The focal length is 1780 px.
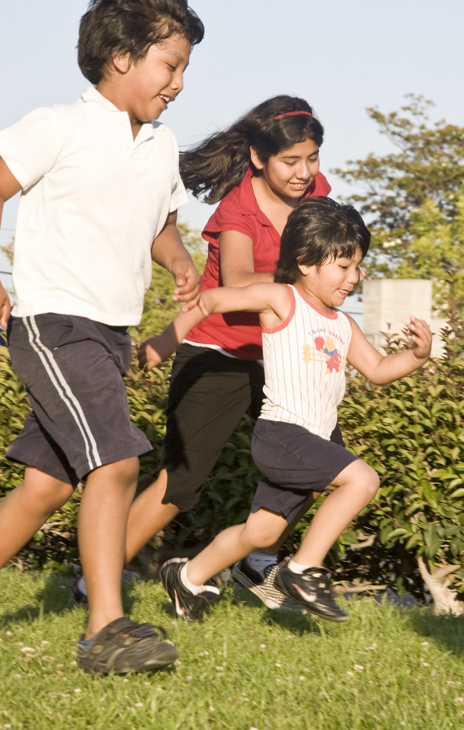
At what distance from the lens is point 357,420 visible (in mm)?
8399

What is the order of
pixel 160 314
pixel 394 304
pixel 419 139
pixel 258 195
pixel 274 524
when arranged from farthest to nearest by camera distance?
1. pixel 419 139
2. pixel 394 304
3. pixel 160 314
4. pixel 258 195
5. pixel 274 524

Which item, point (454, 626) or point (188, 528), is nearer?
point (454, 626)

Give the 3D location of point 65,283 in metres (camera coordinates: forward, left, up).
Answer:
(5.68, 0.53, 0.26)

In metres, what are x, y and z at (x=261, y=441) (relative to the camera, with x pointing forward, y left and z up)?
(6.64, -0.11, -0.29)

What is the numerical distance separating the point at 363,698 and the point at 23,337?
62.3 inches

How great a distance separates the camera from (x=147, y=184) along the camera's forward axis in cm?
606

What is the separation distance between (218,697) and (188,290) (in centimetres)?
154

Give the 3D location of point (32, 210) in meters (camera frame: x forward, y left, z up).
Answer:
(5.79, 0.65, 0.50)

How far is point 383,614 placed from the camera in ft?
23.4

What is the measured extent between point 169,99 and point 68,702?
2203mm

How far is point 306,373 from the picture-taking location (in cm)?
665

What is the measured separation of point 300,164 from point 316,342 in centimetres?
104

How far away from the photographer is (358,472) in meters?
6.27

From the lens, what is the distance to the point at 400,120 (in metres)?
57.6

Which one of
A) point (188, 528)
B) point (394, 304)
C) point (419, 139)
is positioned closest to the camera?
point (188, 528)

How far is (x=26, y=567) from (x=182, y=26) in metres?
4.60

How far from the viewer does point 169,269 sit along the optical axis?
253 inches

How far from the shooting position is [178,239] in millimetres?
6726

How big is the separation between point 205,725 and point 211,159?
3.74m

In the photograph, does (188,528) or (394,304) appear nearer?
(188,528)

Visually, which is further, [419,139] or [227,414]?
[419,139]

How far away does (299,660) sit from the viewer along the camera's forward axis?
5895mm
